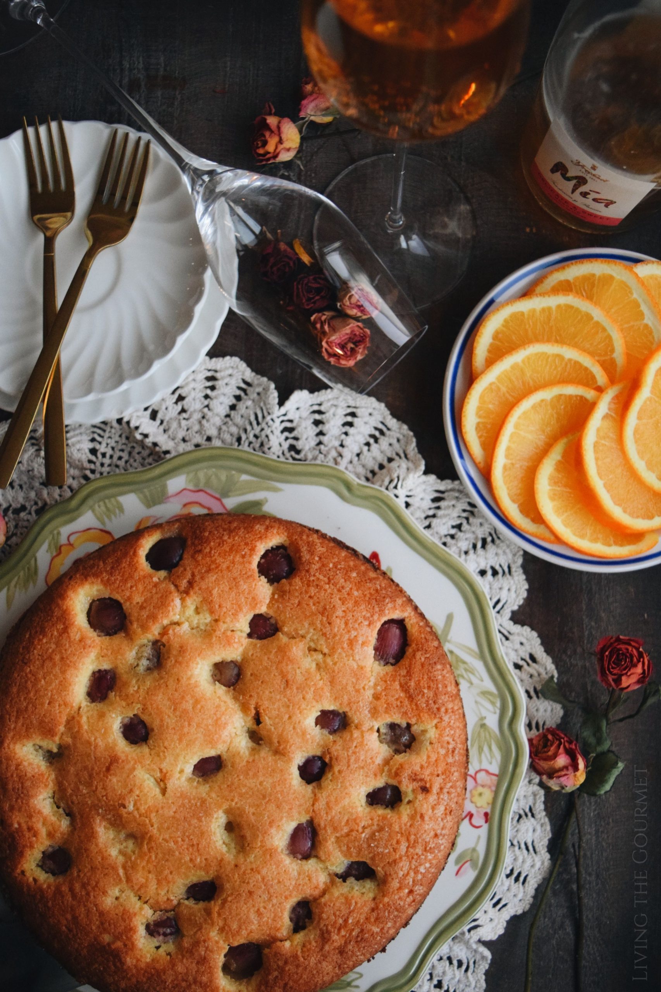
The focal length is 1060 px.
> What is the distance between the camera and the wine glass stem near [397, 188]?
About 0.519 m.
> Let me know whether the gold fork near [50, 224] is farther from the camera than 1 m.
No.
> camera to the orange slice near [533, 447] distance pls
About 0.516 m.
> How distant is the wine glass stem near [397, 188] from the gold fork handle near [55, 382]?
About 0.192 m.
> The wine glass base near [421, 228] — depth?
About 0.555 m.
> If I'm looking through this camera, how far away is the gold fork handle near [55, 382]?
About 0.518 m.
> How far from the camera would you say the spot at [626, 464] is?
About 0.504 m.
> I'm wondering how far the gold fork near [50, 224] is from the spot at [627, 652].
About 0.353 m.
